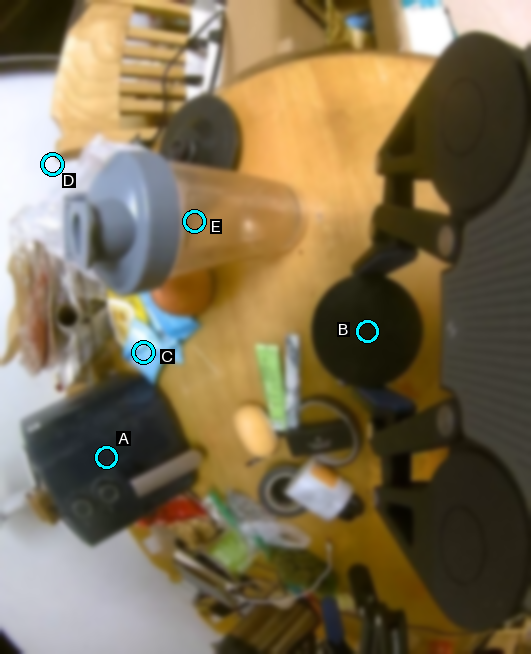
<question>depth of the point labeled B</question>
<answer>It's about 12.6 cm away.</answer>
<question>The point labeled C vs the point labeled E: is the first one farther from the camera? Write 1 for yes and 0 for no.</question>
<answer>1</answer>
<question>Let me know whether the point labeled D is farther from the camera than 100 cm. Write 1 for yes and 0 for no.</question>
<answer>0</answer>
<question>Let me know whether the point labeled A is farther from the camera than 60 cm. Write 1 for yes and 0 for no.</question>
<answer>0</answer>
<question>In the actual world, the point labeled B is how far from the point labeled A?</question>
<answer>About 46.9 cm, straight-line.</answer>
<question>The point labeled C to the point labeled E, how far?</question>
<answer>Just about 36.0 cm.</answer>
